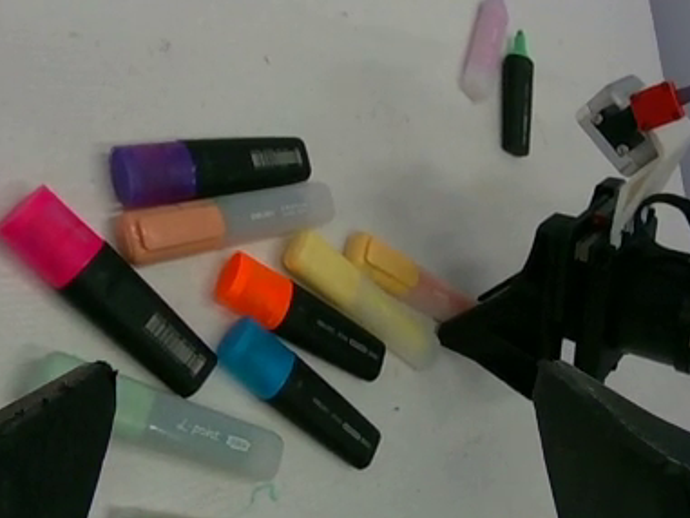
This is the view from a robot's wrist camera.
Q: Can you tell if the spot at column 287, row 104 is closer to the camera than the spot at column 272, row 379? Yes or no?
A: no
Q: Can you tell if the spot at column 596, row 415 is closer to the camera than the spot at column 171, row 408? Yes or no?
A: yes
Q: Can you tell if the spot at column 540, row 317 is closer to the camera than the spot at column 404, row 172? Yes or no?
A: yes
